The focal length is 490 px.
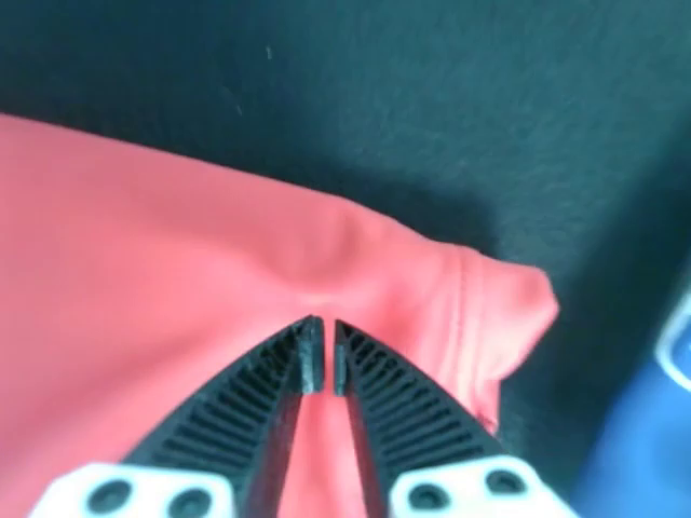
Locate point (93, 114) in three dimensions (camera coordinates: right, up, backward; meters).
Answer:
(-0.078, 0.043, -0.144)

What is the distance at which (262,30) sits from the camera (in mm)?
142

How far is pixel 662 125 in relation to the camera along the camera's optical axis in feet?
0.492

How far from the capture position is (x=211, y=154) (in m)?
0.147

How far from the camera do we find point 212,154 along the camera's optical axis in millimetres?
147

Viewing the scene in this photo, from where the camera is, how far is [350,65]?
14.4 centimetres

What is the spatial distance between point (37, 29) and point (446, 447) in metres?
0.156

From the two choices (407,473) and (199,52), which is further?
(199,52)

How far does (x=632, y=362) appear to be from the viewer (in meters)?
0.164

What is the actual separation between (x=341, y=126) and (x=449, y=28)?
0.042 m

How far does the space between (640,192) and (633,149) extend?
14mm

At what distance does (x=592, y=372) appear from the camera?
0.164 m

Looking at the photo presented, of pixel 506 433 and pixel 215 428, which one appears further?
pixel 506 433

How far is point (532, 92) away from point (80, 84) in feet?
0.439

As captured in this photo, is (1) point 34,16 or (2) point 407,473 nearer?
(2) point 407,473

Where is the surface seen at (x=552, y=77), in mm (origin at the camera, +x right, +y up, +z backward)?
(58, 55, -147)

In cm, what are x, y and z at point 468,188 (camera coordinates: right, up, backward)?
(3.4, 2.2, -15.2)

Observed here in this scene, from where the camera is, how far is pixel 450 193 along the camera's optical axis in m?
0.152

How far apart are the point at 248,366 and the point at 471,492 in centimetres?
5.3

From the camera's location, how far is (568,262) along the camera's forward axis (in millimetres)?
157

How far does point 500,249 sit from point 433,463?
88mm
